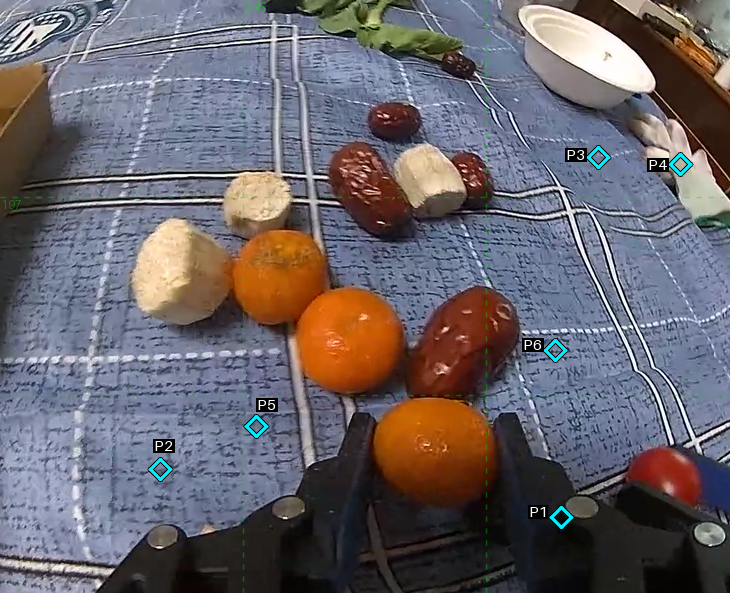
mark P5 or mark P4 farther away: mark P4
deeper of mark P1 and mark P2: mark P2
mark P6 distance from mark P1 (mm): 105
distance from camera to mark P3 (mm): 271
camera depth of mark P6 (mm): 163
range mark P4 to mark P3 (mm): 103
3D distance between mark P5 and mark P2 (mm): 32
